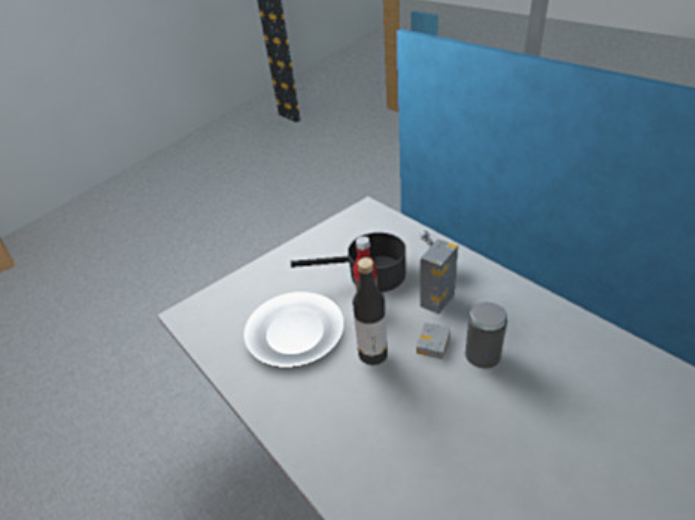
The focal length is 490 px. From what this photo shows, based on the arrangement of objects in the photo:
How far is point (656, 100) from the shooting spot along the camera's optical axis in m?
1.11

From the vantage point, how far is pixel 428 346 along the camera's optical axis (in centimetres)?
121.4

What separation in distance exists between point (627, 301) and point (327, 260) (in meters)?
0.85

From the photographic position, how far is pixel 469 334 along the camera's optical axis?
3.763ft

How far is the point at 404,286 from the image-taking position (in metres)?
1.43

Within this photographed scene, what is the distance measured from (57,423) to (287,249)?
1.22m

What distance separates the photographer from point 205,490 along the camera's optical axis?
1640 millimetres

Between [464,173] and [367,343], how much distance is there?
0.76 meters

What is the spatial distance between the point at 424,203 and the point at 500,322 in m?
0.86

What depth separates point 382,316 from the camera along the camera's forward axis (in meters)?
1.13

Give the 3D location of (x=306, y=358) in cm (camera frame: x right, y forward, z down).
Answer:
(-10.5, 123.2, 25.0)

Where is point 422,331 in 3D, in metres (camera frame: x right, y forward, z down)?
(0.190, 1.254, 0.184)

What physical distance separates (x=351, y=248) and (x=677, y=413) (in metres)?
0.88

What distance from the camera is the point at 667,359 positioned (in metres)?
1.16

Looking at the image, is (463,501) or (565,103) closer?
(463,501)

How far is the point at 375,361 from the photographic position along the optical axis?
1208 millimetres

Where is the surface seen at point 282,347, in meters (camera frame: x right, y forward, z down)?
(-0.172, 1.283, 0.233)

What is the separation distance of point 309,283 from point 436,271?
411 mm

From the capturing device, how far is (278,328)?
133.9 cm
